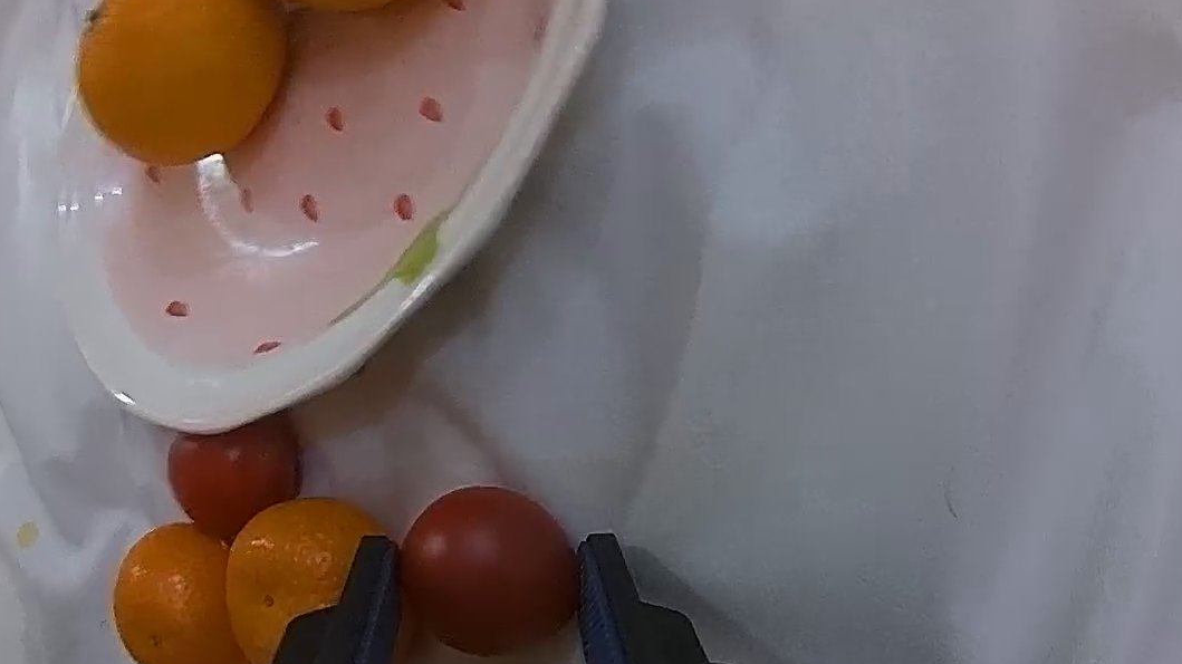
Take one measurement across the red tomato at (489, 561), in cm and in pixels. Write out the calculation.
True span ~ 3.0 cm
Edge pixels: (485, 486), (496, 655)
Apparent span = sqrt((496 - 485)**2 + (655 - 486)**2) = 169 px
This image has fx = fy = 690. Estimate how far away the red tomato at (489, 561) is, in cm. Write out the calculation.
Distance from the camera = focal length * true span / apparent span = 690 * 3.0 / 169 = 12.2 cm
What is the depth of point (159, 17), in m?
0.14
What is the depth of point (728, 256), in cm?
10.5
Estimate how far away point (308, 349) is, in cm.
13.5
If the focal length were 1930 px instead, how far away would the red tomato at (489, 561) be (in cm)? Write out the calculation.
Distance from the camera = focal length * true span / apparent span = 1930 * 3.0 / 169 = 34.3 cm
